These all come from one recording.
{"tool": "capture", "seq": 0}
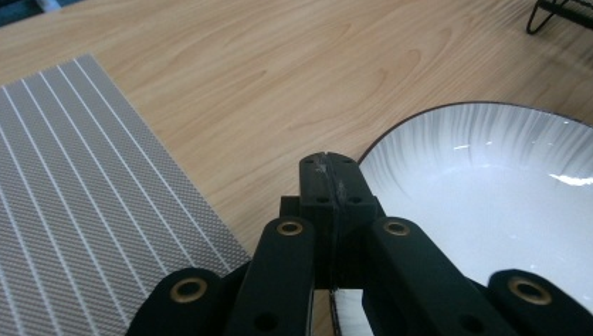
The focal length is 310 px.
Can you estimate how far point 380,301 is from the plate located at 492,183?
152 millimetres

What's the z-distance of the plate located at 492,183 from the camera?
183 millimetres

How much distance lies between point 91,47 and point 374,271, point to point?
291 millimetres

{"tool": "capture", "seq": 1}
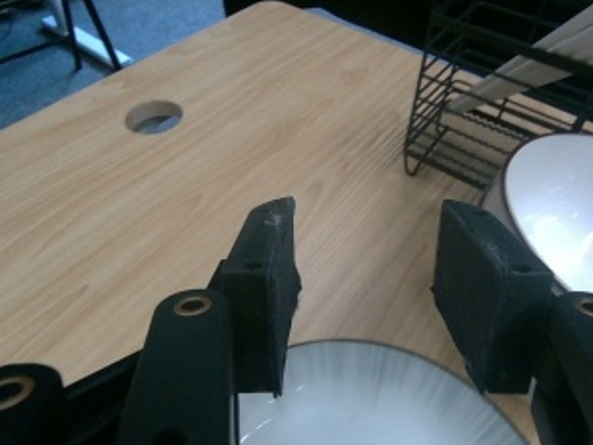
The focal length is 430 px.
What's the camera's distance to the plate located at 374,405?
213 millimetres

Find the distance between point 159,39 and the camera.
1691 millimetres

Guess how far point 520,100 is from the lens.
401 millimetres

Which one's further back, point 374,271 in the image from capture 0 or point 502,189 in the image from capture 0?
point 502,189 in the image from capture 0

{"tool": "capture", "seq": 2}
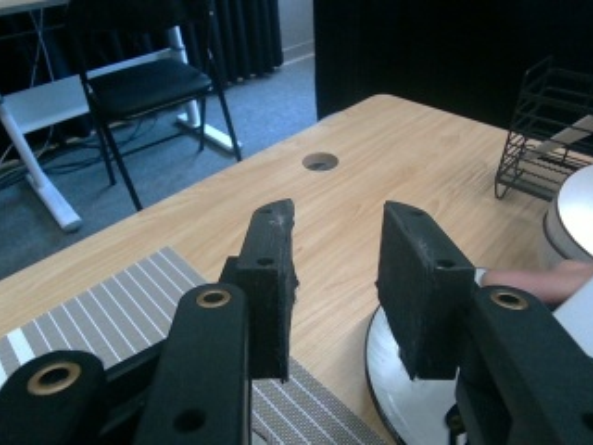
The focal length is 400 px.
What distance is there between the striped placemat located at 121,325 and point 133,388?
327 millimetres

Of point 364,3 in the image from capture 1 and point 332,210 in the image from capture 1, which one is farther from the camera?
point 364,3 in the image from capture 1

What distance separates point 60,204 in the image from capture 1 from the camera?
328 millimetres

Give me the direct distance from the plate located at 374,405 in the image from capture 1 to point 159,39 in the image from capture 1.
1769 millimetres

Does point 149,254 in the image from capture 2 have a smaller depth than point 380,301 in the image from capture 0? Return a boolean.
false

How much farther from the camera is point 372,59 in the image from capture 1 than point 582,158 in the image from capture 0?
273 millimetres

